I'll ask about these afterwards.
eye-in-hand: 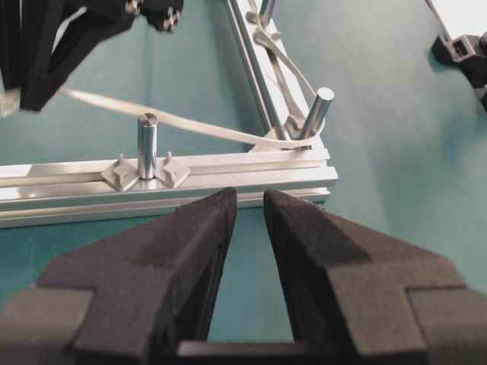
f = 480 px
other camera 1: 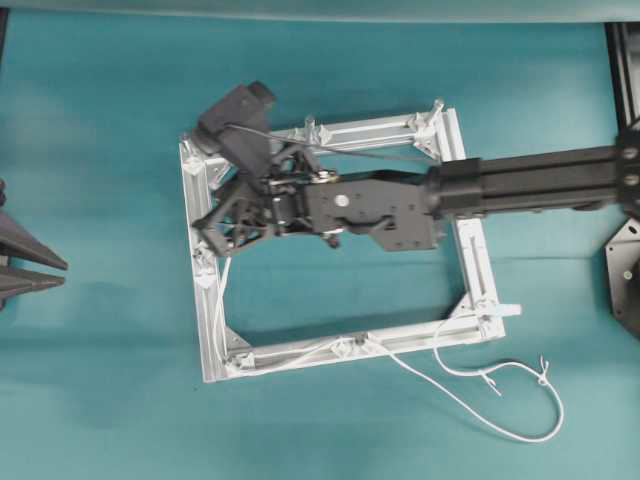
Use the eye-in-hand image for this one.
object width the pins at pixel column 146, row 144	0.5 in.
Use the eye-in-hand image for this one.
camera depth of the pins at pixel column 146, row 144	12.0 in.
